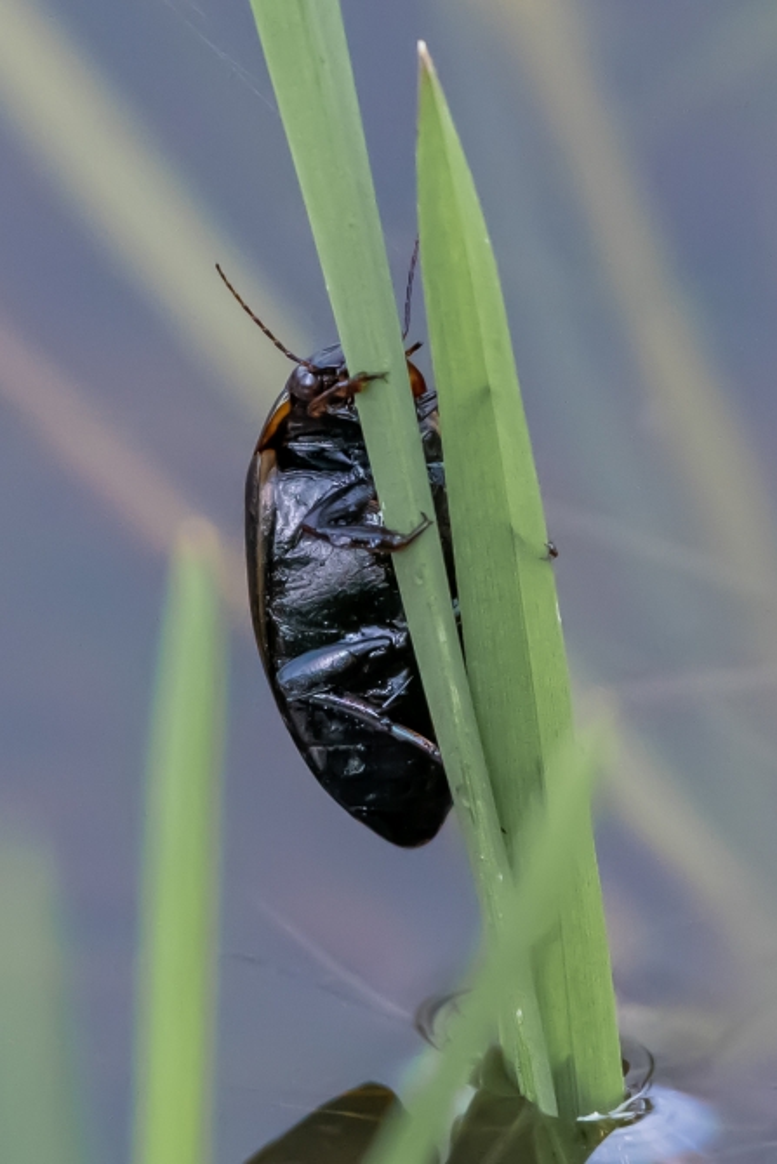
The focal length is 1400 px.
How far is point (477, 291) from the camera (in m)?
0.078
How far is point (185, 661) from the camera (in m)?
0.062
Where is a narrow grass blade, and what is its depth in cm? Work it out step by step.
Location: (513, 595)
Edges: (426, 56), (591, 1107)
Size in pixels = √((591 − 426)² + (1107 − 56)²) = 1064 px
Actual size ≈ 6.3 cm
Distance from the camera = focal length × actual size / size in pixels = 1400 × 6.3 / 1064 = 8.3 cm
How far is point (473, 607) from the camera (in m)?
0.085
